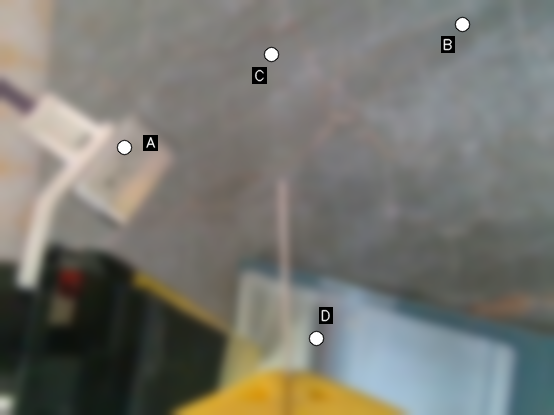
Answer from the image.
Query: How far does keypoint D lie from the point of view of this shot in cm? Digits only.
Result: 20.2
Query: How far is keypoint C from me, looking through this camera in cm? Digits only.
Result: 24.1
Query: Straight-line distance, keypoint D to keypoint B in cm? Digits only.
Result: 14.2
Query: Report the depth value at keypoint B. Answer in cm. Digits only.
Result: 16.4
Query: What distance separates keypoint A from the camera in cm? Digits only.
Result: 17.5
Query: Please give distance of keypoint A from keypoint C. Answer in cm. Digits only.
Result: 10.5
